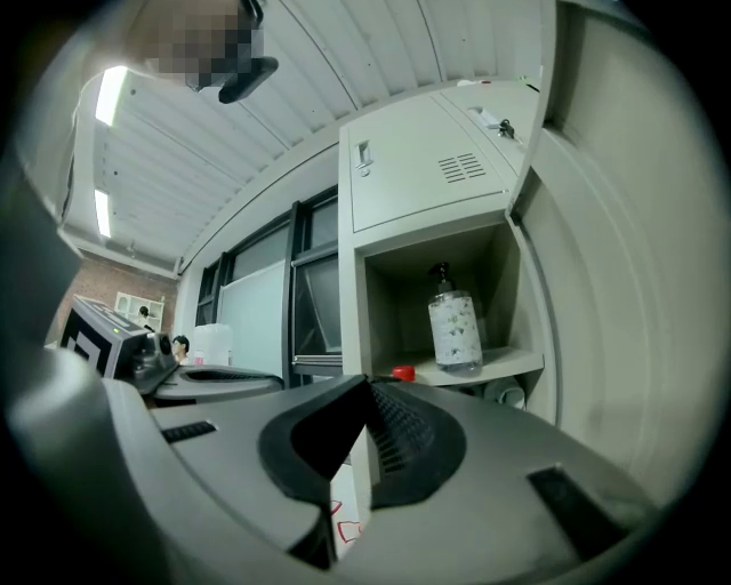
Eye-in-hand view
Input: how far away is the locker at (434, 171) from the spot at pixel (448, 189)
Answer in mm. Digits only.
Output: 48
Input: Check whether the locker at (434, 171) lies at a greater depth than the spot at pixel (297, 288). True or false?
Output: false
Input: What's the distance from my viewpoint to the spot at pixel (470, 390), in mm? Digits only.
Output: 346
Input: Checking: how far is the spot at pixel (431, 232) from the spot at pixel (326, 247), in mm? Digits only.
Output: 1105
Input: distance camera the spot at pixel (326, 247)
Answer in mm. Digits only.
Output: 1246
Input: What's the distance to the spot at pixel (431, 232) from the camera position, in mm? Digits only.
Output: 242
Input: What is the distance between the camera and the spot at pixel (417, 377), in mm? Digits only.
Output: 244
